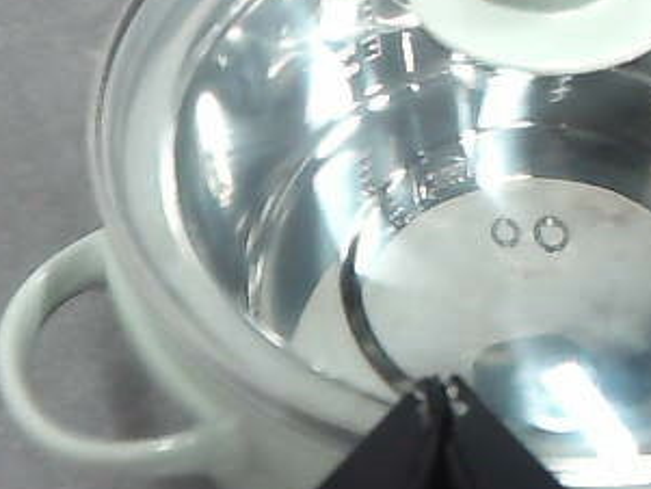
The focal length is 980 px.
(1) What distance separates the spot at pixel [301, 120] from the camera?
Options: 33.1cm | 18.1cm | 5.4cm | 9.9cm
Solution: 33.1cm
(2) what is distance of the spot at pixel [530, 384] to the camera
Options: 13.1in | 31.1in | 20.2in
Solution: 13.1in
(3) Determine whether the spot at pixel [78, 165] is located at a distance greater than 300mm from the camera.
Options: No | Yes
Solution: Yes
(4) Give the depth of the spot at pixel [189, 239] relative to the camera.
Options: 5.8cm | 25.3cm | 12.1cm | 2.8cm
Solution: 25.3cm
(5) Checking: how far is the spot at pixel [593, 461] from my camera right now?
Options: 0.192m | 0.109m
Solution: 0.192m
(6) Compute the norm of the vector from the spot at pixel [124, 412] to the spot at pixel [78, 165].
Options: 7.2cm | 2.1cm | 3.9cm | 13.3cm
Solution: 13.3cm
